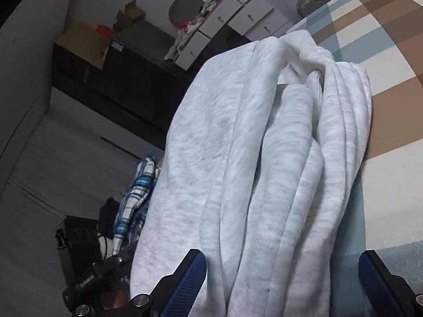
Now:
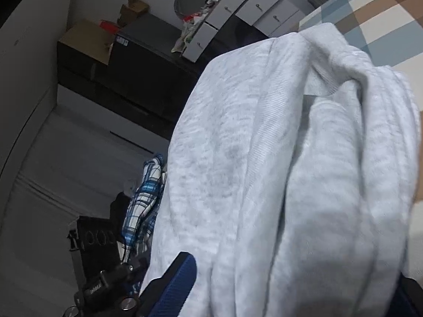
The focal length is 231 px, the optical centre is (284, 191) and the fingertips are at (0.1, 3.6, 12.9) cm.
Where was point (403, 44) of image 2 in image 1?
[369, 46]
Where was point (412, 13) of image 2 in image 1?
[379, 20]
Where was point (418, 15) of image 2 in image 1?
[384, 22]
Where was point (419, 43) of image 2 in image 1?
[381, 44]
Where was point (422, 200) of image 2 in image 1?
[371, 158]
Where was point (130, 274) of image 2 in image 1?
[119, 265]
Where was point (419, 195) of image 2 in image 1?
[370, 155]
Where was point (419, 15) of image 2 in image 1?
[385, 21]
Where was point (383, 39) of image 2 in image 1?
[354, 44]
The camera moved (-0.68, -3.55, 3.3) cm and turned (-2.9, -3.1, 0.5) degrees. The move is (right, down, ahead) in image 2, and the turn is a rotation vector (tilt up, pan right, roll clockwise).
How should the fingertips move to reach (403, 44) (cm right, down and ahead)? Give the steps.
Match in image 1: (369, 46)
Lens distortion: too large to triangulate
Depth ≈ 16.0 cm
Right of the camera ≈ 11.0 cm
Down from the camera ≈ -13.5 cm
From the fingertips = (right, down, depth) - fingertips = (11.0, -13.5, 16.0) - (0.1, 3.6, 12.9) = (10.9, -17.1, 3.1) cm
Would closing now pinch that exact spot? no
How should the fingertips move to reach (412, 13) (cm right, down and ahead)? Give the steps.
Match in image 1: (379, 20)
Lens distortion: too large to triangulate
Depth ≈ 16.0 cm
Right of the camera ≈ 13.5 cm
Down from the camera ≈ -18.8 cm
From the fingertips = (right, down, depth) - fingertips = (13.5, -18.8, 16.0) - (0.1, 3.6, 12.9) = (13.4, -22.4, 3.1) cm
Would closing now pinch that exact spot? no
